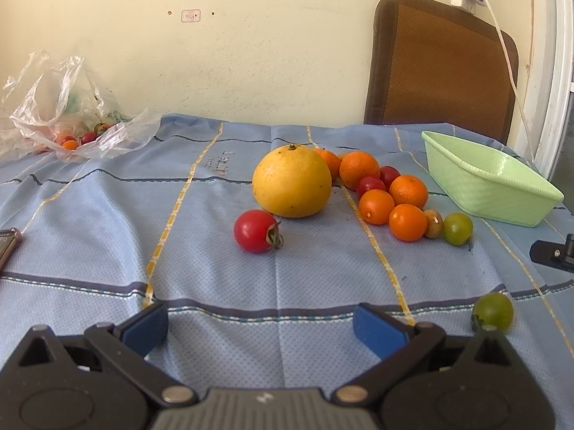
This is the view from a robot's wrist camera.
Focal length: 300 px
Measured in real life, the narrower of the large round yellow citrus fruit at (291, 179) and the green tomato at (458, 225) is the green tomato.
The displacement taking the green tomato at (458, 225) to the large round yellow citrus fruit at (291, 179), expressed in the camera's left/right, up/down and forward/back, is 139mm to the left, 32mm up and 6mm forward.
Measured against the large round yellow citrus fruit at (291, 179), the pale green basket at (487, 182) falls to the right in the image.
